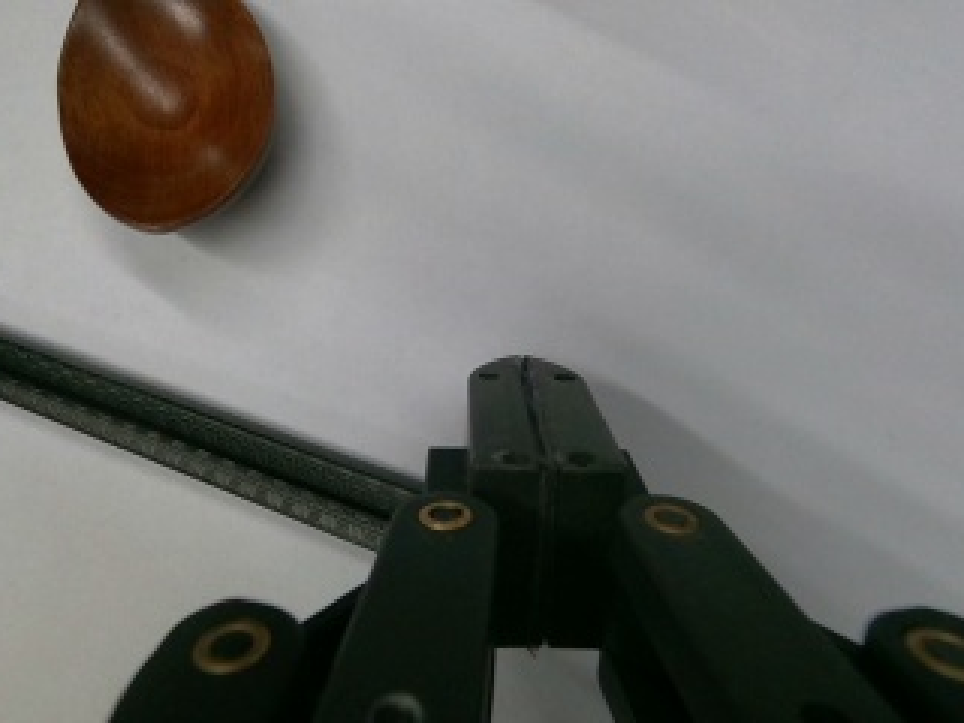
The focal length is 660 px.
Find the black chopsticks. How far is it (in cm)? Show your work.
Pixel: (100, 408)
Endpoints: (96, 434), (118, 375)
Size in pixels = sqrt((118 - 96)**2 + (434 - 375)**2) = 63 px
Physical size ~ 1.1 cm
Depth = focal length * physical size / size in pixels = 660 * 1.1 / 63 = 11.5 cm
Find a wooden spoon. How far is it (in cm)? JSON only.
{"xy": [170, 106], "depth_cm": 12.9}
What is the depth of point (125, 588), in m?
0.108
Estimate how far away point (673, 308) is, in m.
0.113
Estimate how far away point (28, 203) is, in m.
0.129
